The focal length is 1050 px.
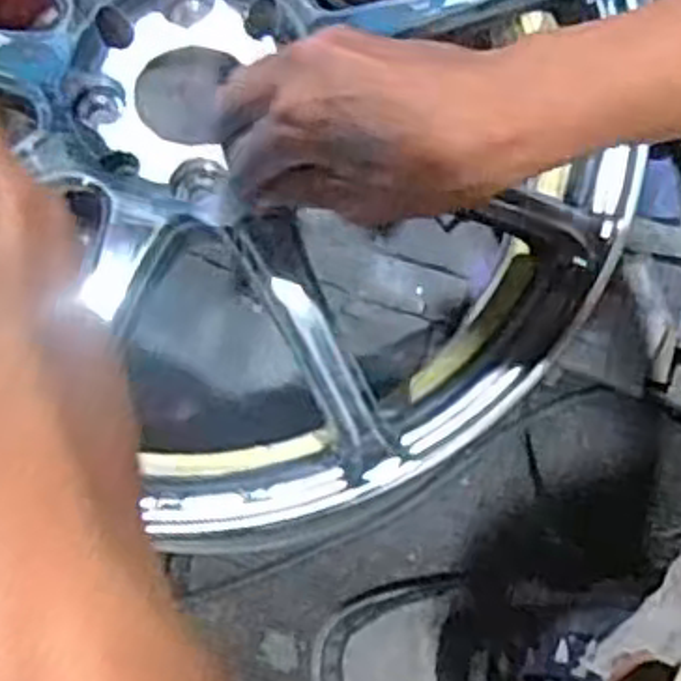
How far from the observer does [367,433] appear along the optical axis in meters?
0.45

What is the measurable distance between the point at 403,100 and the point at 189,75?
33.2 centimetres

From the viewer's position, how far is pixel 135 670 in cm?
14.6

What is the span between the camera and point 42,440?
15.1 centimetres

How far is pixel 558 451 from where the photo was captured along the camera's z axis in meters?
0.65

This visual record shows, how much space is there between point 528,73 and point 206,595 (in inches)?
15.10

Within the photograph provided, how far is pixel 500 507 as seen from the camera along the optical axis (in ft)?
2.12

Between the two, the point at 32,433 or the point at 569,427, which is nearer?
the point at 32,433

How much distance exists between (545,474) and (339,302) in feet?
0.54

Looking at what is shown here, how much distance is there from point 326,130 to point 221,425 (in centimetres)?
29.0

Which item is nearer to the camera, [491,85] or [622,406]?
[491,85]

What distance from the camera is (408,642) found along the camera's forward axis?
60.2cm

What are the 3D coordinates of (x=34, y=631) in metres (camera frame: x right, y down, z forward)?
(-0.041, 0.039, 0.144)

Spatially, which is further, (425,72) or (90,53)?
(90,53)

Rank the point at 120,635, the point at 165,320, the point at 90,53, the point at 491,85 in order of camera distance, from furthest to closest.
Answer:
the point at 165,320, the point at 90,53, the point at 491,85, the point at 120,635

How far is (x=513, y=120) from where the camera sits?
39.0 cm

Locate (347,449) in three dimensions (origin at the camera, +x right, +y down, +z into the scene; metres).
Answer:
(0.003, 0.046, 0.457)

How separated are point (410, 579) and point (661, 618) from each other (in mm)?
218

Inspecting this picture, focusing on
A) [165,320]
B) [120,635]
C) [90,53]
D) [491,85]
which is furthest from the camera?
[165,320]

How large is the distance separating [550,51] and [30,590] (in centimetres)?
31.0

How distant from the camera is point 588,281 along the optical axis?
0.47 meters

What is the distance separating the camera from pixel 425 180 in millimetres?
405

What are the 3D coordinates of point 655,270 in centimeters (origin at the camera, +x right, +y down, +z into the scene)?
(20.5, -4.6, 69.0)
